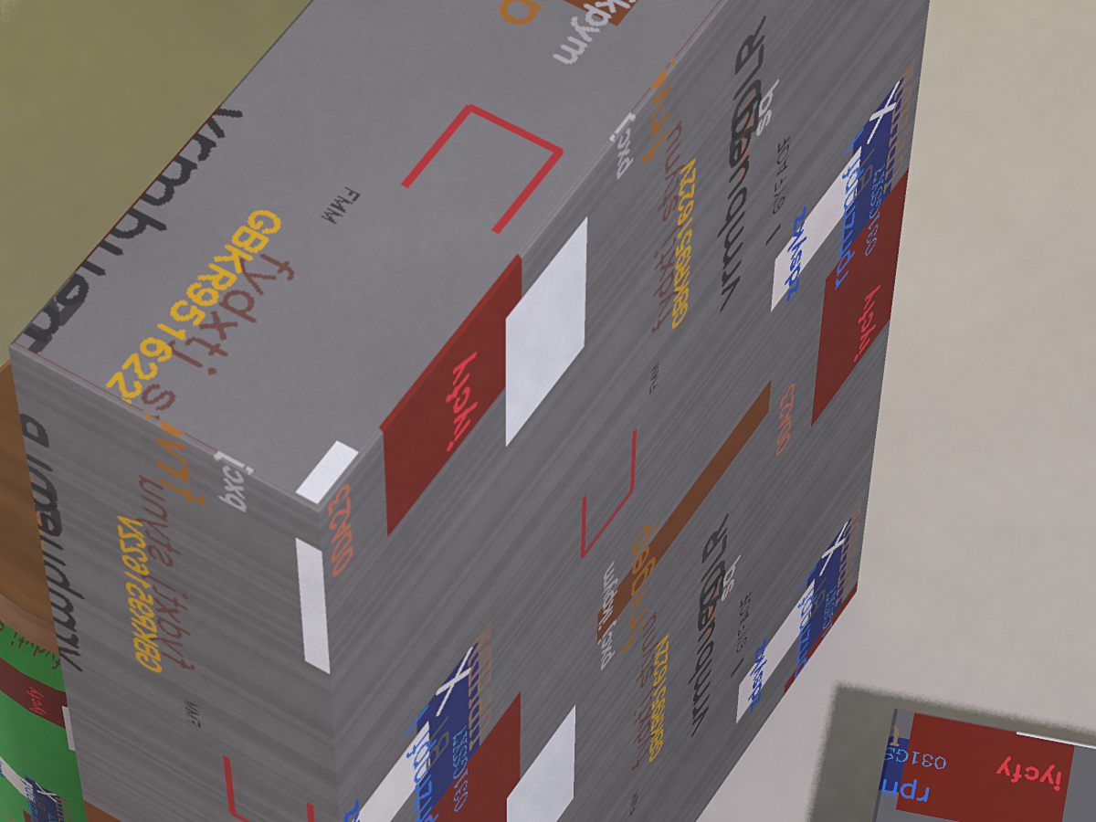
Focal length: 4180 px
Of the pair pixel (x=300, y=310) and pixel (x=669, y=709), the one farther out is pixel (x=669, y=709).
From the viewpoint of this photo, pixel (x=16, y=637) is 81.8cm away.
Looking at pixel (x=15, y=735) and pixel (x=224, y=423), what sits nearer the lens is pixel (x=224, y=423).
